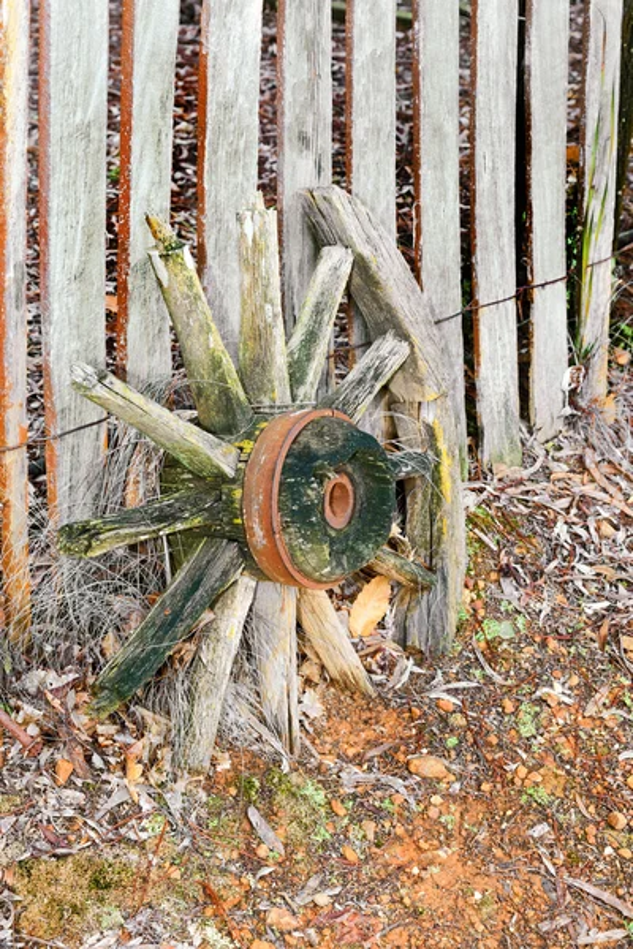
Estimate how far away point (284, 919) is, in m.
2.752
